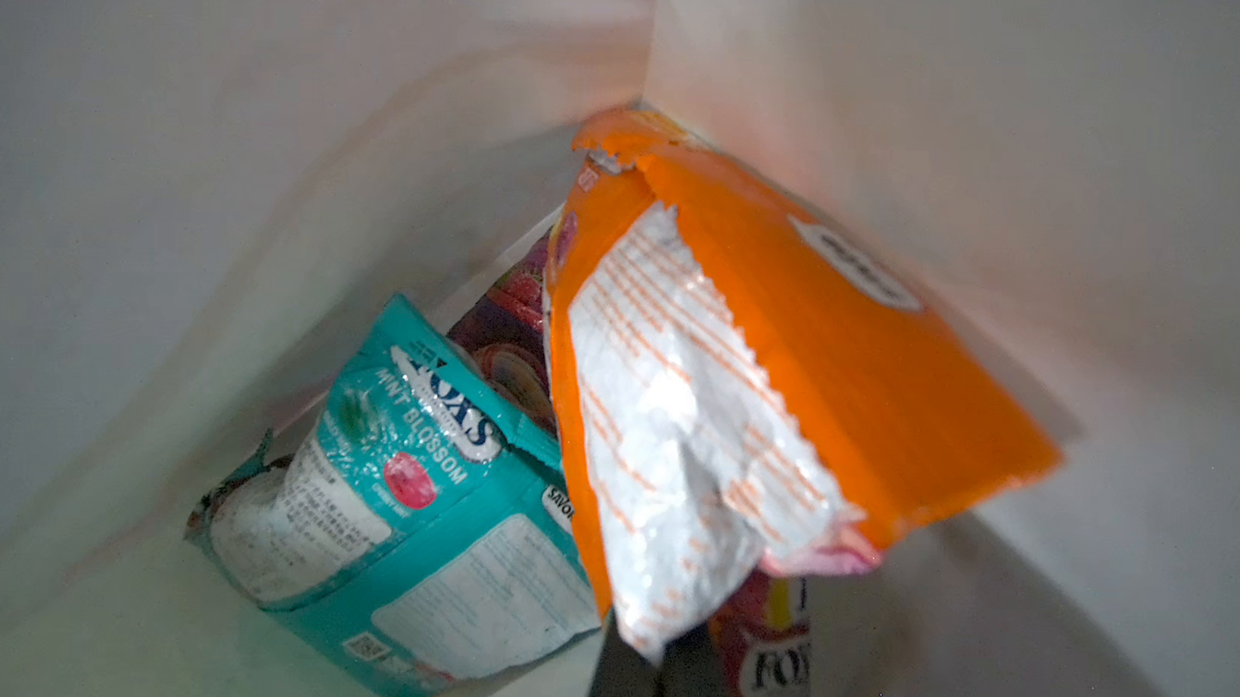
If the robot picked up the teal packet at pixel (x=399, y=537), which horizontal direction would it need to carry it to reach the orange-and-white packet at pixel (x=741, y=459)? Right
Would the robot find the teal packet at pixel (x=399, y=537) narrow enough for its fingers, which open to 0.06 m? No
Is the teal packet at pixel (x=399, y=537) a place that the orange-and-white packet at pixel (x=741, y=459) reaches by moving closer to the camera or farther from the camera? Farther
